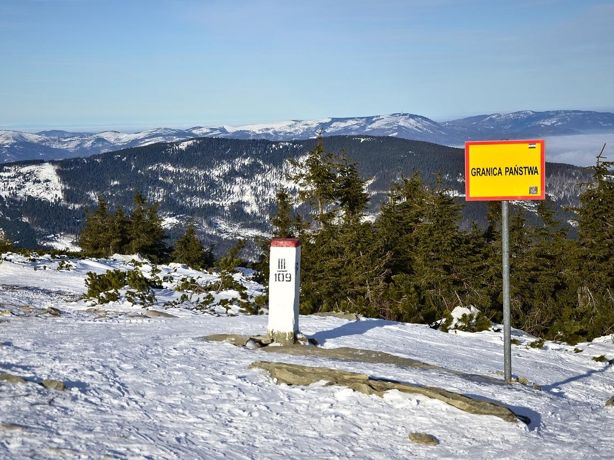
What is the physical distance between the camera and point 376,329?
12.2 metres

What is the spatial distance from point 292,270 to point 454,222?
537 inches

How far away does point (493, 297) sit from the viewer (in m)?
22.1

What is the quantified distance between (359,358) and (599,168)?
63.0ft

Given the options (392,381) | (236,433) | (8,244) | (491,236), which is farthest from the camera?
(491,236)

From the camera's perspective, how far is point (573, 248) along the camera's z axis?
23049 mm

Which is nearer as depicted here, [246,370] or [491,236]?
[246,370]

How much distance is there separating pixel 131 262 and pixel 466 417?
21091 mm

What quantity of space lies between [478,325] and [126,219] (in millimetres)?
46007

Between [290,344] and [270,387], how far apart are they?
243 centimetres

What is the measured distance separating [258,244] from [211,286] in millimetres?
11161

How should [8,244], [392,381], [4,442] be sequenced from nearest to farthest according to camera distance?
[4,442] → [392,381] → [8,244]

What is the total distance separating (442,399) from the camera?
6.47 m

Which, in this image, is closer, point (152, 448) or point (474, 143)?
point (152, 448)

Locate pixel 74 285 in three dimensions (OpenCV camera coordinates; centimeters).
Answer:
(-717, 170, 1769)

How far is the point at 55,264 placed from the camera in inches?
863

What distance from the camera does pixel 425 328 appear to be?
13519mm

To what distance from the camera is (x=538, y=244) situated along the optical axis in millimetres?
26284

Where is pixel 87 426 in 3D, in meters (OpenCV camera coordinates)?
(-1.90, 1.69, 4.96)

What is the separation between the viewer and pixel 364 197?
2656cm

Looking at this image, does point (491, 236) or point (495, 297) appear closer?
point (495, 297)

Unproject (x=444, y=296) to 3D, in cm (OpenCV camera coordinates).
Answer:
(496, 240, 2067)

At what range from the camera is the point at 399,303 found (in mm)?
17621
